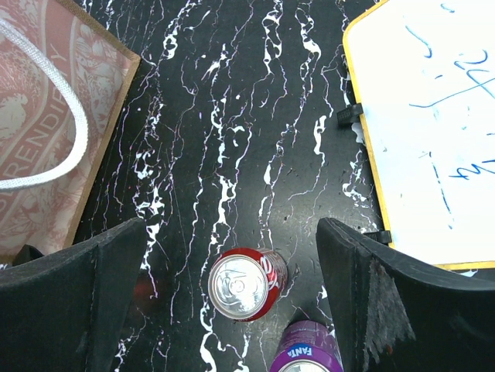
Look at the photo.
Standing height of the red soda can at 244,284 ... 116 mm.
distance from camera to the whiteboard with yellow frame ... 308 mm.
